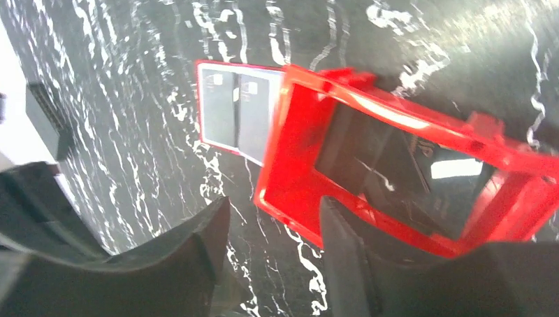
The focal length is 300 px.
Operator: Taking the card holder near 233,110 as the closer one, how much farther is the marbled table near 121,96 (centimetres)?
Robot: 15.8
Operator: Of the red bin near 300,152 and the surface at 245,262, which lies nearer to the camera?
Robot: red bin near 300,152
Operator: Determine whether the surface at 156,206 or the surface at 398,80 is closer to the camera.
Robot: surface at 398,80
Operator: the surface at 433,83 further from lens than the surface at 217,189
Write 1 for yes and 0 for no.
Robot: 0
